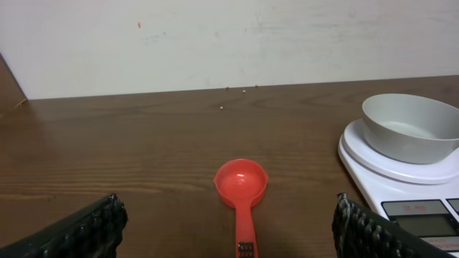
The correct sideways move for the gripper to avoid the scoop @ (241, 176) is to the left.
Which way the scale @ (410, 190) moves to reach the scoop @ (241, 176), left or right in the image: left.
